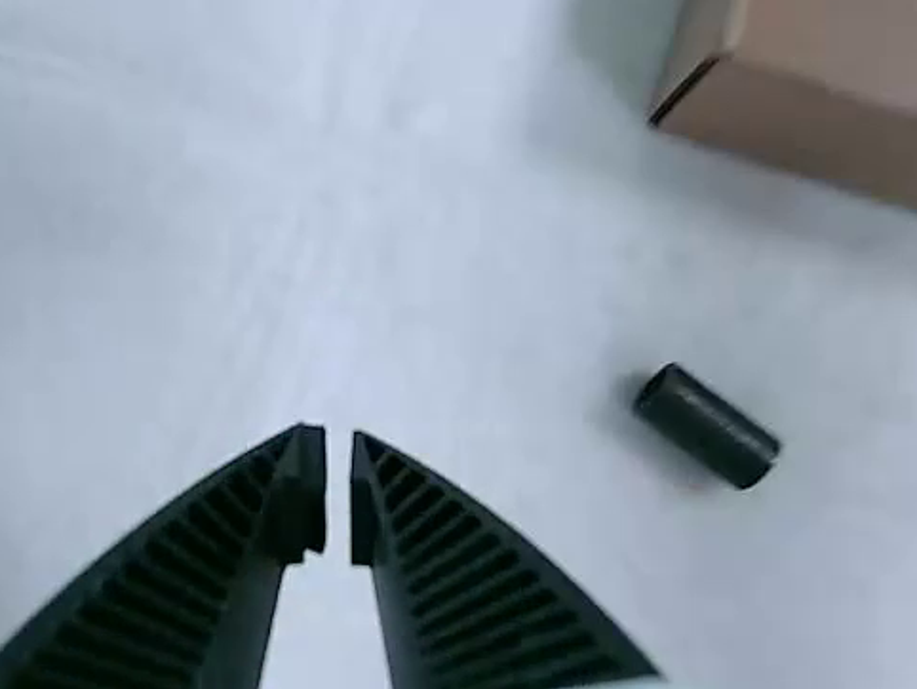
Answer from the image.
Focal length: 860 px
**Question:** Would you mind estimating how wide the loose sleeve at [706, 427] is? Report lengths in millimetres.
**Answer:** 17

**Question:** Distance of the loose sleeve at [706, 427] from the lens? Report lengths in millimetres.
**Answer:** 222

